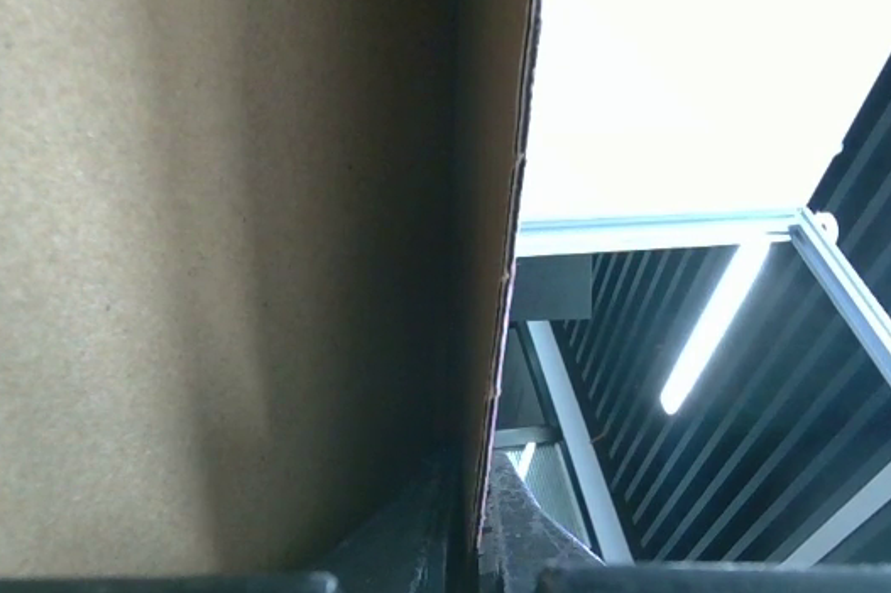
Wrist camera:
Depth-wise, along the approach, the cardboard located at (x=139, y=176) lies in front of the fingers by 0.8 inches.
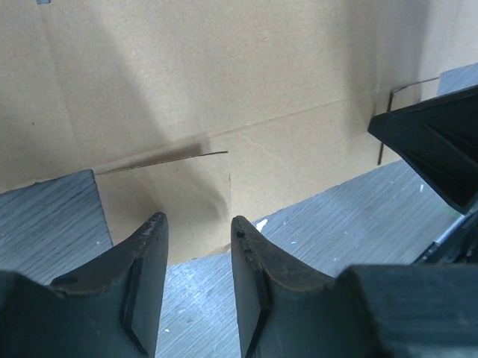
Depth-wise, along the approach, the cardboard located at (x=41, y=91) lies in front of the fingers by 0.6 inches.
